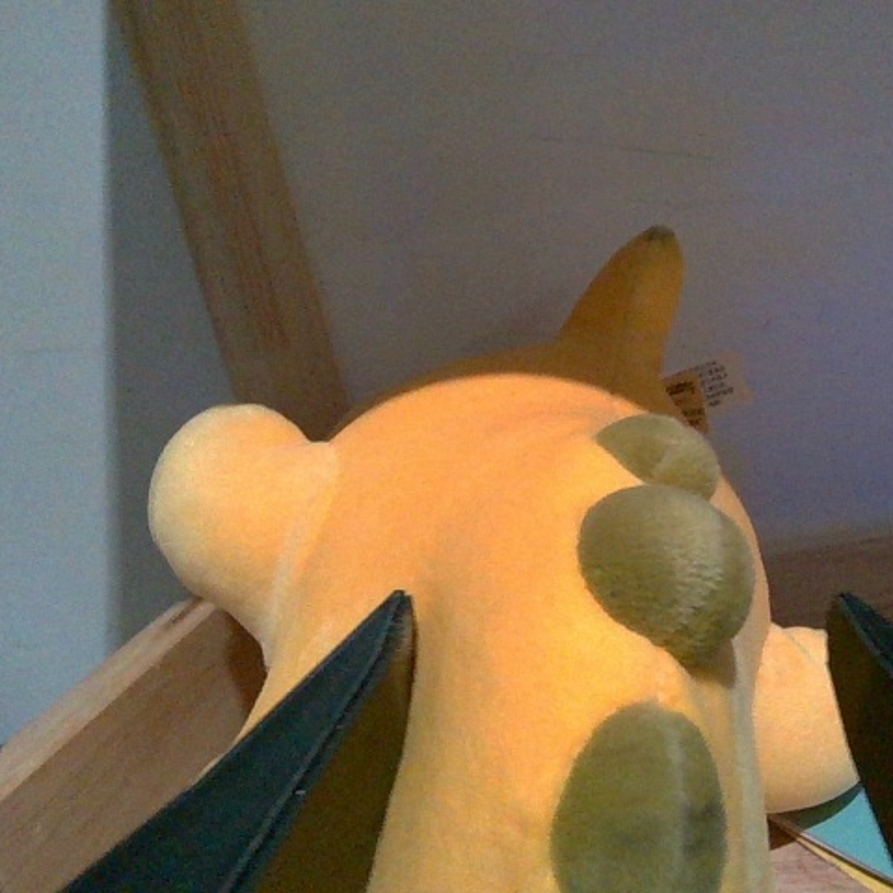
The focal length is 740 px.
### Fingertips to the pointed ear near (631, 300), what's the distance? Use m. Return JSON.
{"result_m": 0.219}

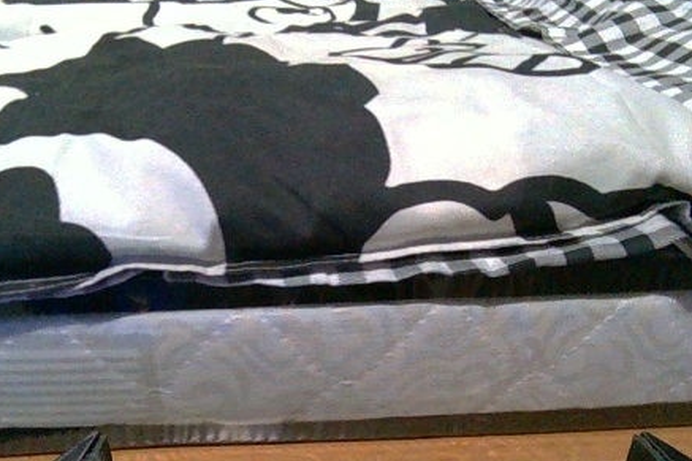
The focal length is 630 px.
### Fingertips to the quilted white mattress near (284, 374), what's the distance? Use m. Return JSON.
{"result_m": 0.150}

